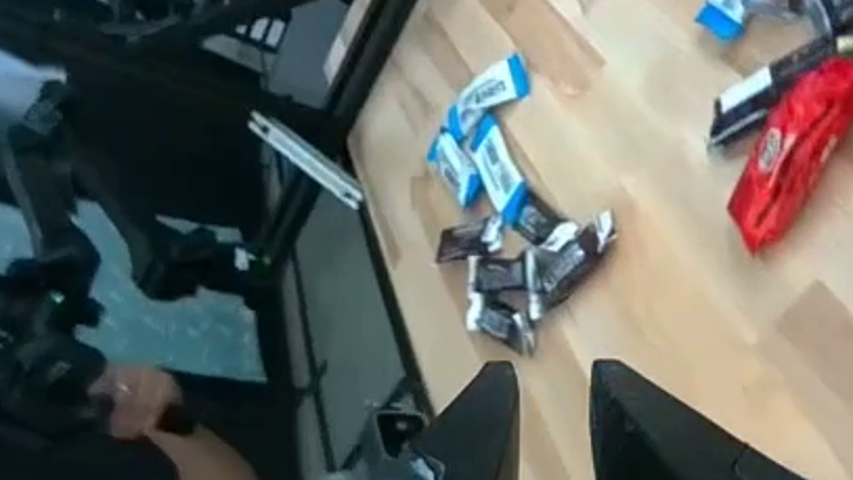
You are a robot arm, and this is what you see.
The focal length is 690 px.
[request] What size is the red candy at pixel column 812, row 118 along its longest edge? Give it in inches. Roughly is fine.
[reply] 3 in.
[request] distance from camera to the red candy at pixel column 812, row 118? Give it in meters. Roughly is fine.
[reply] 0.27 m.
